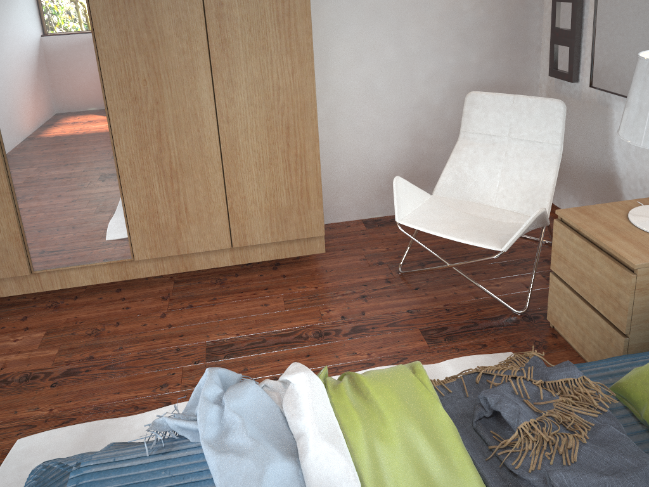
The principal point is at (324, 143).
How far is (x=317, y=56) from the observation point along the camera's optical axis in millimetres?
2989

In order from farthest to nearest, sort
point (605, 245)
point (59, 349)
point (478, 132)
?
1. point (478, 132)
2. point (59, 349)
3. point (605, 245)

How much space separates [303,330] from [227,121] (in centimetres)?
94

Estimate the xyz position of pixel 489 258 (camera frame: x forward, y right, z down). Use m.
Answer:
(2.23, 0.67, 0.46)

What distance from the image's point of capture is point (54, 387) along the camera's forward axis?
2.07 metres

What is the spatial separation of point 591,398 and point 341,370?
94 centimetres

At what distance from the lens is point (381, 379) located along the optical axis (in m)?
1.46

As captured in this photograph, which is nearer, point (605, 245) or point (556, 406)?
point (556, 406)

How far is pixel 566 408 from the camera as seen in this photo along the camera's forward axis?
135 cm

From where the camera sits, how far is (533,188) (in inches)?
102

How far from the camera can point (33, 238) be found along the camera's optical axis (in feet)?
7.89

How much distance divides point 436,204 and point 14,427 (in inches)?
76.2

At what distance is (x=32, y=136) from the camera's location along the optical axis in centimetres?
228

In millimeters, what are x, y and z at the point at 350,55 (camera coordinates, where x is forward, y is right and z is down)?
(3020, 144, -478)

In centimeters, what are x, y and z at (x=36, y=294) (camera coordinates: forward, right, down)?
(271, -141, 74)

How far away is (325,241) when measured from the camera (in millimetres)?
3061

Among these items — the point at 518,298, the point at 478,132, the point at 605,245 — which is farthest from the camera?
the point at 478,132

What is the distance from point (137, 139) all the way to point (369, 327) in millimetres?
1258

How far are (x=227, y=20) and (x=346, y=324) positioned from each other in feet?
4.47

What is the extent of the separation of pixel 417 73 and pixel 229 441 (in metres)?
2.25

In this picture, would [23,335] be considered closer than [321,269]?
Yes

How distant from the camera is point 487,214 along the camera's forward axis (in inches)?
105

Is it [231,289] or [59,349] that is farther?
[231,289]
